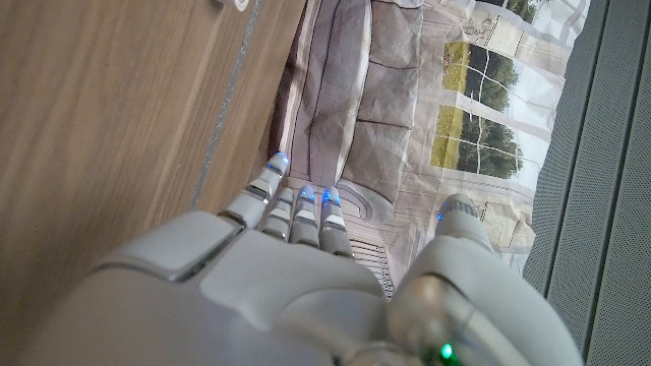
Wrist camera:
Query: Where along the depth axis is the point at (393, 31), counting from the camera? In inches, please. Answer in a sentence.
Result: Along the camera's viewing axis, the point at (393, 31) is 26.0 inches out.
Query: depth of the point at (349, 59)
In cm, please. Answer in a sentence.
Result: The estimated depth of the point at (349, 59) from the camera is 63.8 centimetres.
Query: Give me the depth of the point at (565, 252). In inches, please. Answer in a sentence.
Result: From the viewpoint of this photo, the point at (565, 252) is 46.1 inches away.
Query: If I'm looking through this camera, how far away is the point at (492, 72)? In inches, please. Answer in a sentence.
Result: Seen from the camera, the point at (492, 72) lies at a depth of 25.2 inches.
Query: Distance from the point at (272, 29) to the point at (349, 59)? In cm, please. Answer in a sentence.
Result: The estimated distance from the point at (272, 29) to the point at (349, 59) is 28.6 centimetres.
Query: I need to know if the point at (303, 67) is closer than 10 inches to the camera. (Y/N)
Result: N
